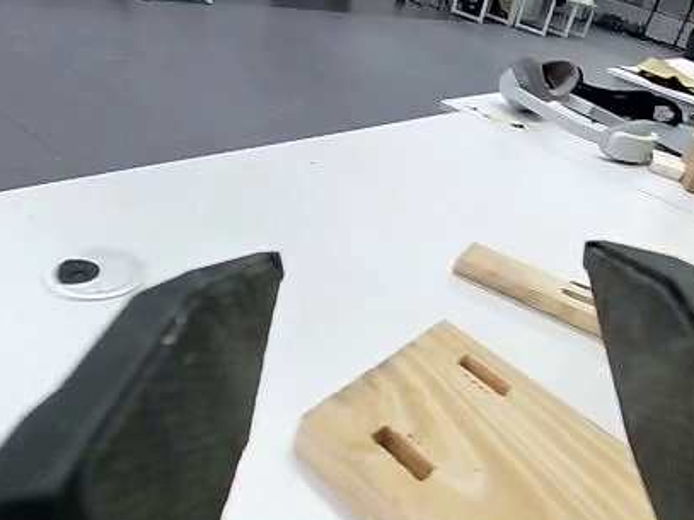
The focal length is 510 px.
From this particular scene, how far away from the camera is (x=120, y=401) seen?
0.059m

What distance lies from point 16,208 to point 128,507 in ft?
1.479

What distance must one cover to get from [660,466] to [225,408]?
0.206ft

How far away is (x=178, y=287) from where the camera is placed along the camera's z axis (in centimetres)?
7.7

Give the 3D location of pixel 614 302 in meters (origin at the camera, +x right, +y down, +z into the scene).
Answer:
(0.044, 0.007, 0.081)

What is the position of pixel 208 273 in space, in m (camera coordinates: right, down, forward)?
(-0.021, 0.002, 0.081)

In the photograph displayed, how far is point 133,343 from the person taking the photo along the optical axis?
0.217 ft

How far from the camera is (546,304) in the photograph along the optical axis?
0.427m

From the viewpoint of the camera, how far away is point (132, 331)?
6.8 cm

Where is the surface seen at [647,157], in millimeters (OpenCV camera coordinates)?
(550, -188, 888)

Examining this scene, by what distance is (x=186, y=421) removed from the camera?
69 millimetres

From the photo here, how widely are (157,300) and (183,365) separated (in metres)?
0.011

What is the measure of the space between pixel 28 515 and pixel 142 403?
1.4 cm

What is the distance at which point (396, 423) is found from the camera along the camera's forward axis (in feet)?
0.895

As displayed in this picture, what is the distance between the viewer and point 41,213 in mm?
439

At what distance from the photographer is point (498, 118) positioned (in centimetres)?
100.3
